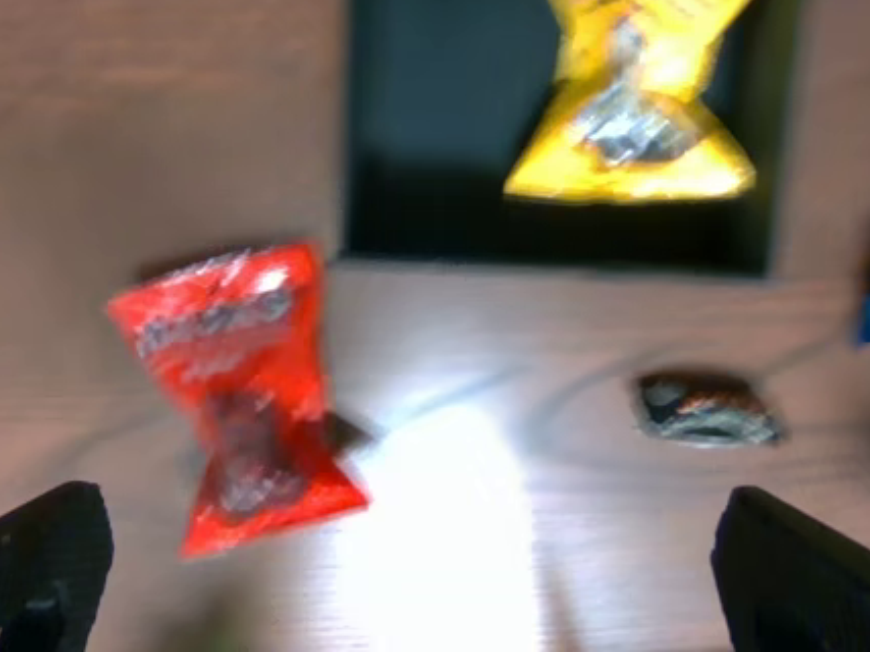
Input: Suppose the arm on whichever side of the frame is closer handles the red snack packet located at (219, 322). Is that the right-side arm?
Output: No
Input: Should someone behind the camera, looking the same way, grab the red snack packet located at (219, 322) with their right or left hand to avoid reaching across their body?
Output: Left
